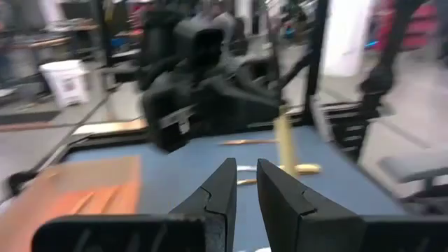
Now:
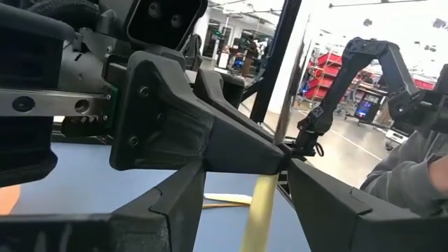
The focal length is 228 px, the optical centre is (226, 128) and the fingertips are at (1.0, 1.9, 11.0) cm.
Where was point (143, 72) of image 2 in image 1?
[207, 90]
